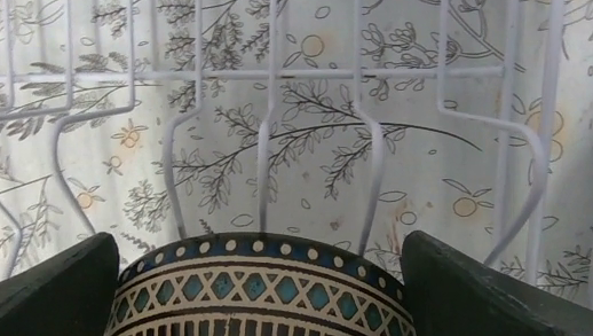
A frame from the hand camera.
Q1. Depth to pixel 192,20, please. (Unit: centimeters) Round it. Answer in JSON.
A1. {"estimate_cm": 22}

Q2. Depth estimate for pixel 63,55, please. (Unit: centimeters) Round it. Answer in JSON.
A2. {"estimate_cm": 23}

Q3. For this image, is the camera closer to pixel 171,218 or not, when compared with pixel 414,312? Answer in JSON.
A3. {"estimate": false}

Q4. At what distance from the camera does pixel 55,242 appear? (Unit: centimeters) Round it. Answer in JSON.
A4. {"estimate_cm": 25}

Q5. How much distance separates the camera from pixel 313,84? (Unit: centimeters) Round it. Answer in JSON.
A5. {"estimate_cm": 21}

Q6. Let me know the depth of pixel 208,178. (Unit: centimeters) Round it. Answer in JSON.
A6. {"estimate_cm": 22}

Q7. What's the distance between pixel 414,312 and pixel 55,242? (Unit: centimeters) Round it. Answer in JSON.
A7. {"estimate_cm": 19}

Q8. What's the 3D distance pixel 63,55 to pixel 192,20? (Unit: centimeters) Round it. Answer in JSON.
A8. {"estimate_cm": 7}

